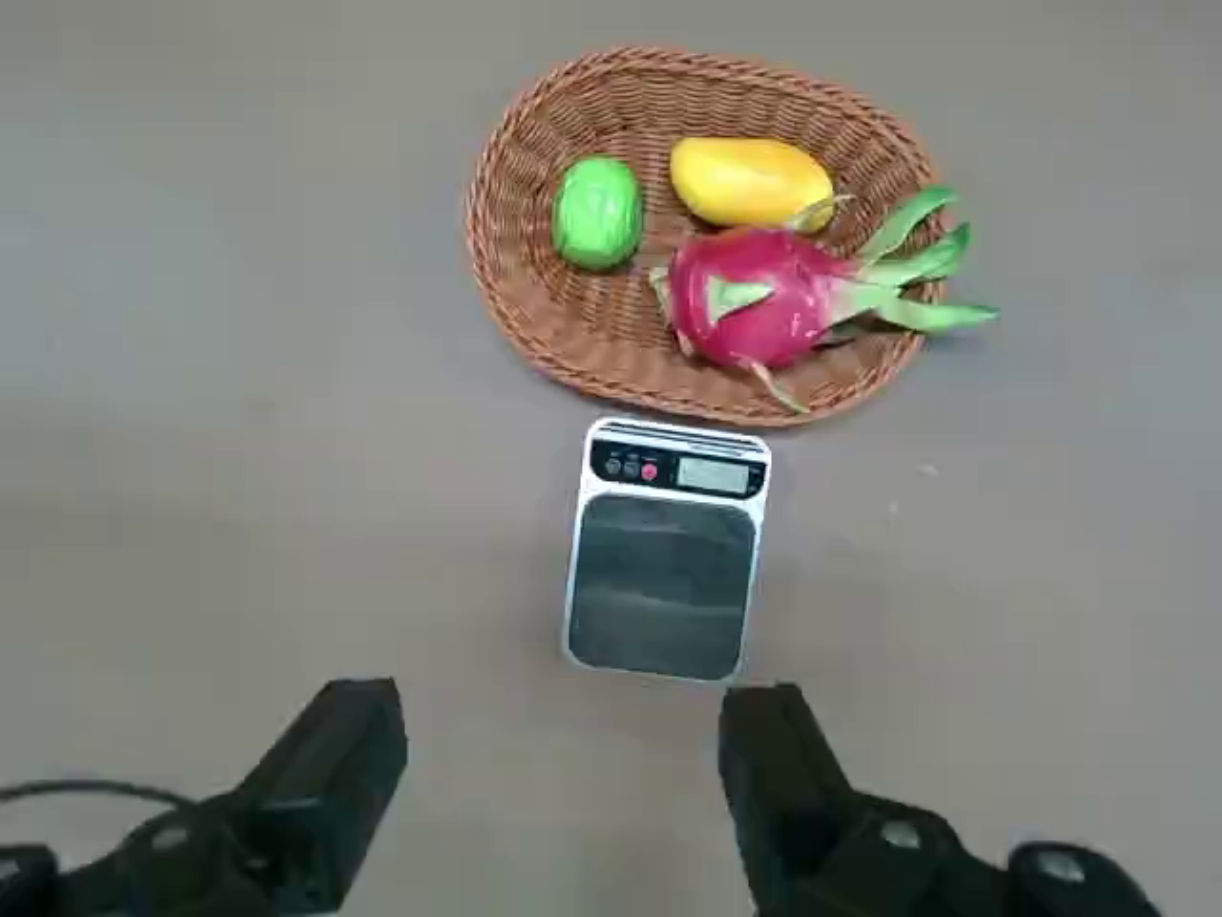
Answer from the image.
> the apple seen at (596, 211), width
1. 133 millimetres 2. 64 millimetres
2.
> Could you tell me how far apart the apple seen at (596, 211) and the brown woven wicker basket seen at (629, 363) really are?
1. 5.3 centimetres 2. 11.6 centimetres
2.
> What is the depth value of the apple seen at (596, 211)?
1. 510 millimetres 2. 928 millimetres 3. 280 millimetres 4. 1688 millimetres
1.
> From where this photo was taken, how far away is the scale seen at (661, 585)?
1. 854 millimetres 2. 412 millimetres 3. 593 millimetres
3.
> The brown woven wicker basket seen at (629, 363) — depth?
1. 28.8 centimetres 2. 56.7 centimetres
2.
